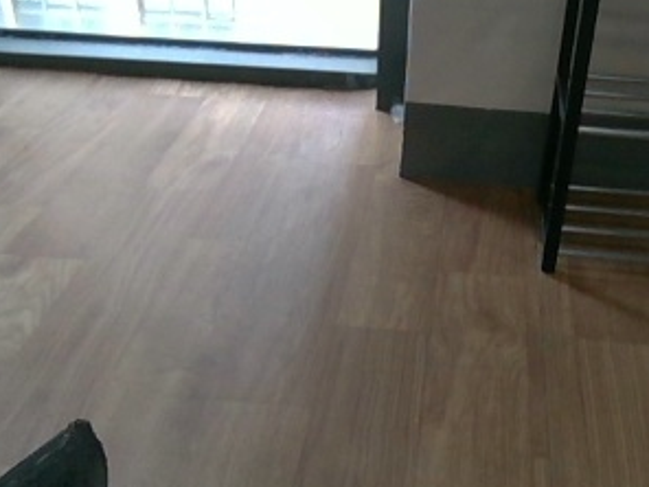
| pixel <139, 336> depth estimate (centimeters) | 93.2 |
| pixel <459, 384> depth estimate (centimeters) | 85.0 |
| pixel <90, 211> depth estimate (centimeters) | 117.2 |
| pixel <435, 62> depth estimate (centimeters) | 115.4 |
